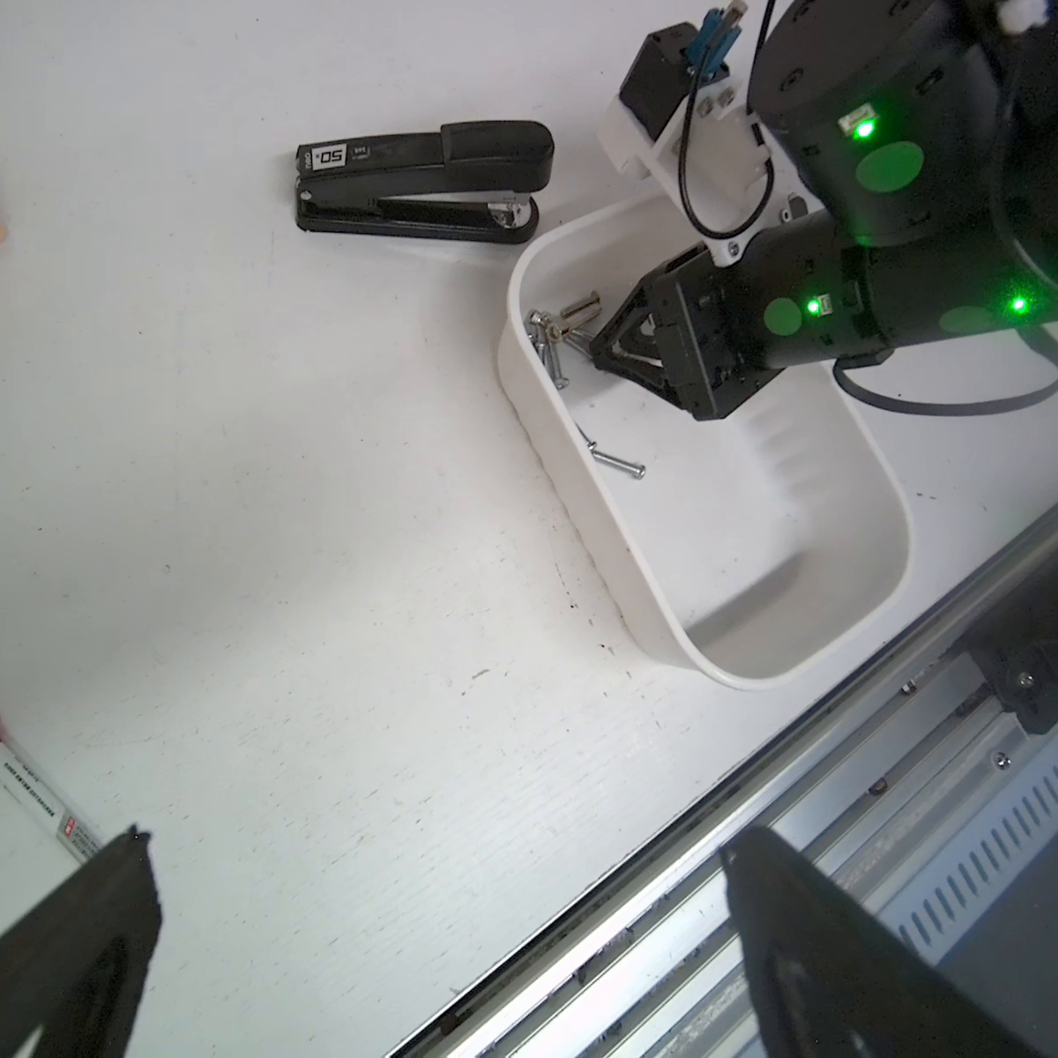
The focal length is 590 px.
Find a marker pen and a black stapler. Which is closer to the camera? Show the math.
Marker pen: pixel (6, 760), depth ≈ 26.9 cm
Black stapler: pixel (416, 178), depth ≈ 34.1 cm
Compare the depths: 26.9 < 34.1
Answer: marker pen
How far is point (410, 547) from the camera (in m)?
0.330
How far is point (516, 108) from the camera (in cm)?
41.0
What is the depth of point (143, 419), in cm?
31.8
